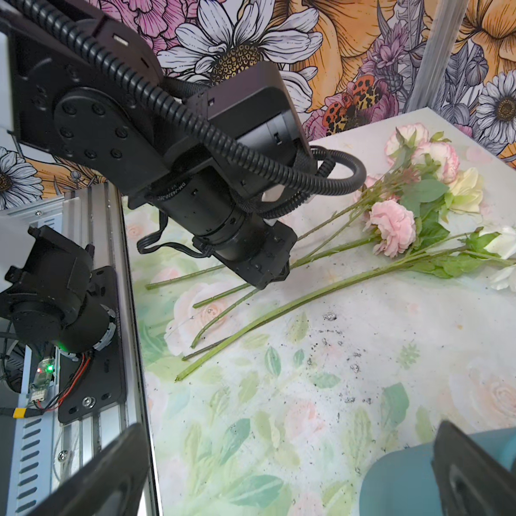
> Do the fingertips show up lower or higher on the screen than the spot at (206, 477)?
In the image, the fingertips appear higher than the spot at (206, 477).
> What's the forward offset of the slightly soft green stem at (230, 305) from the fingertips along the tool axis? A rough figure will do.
About 11 inches, forward only.
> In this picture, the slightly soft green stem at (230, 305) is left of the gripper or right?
It's left for the slightly soft green stem at (230, 305).
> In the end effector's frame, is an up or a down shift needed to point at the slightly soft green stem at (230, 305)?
For pointing at the slightly soft green stem at (230, 305), the required vertical shift in the tool frame is down.
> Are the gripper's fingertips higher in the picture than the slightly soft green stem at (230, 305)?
No.
